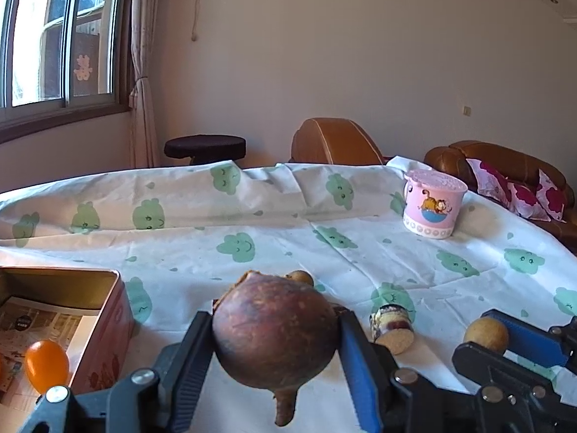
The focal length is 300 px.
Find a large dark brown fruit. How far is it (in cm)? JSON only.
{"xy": [276, 330], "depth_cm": 9.5}
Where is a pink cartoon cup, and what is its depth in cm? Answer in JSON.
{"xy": [432, 194], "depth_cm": 38.3}
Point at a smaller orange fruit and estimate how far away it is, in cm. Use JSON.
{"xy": [45, 357], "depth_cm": 14.5}
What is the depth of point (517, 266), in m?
0.317
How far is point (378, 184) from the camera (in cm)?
49.1
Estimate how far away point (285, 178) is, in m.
0.452
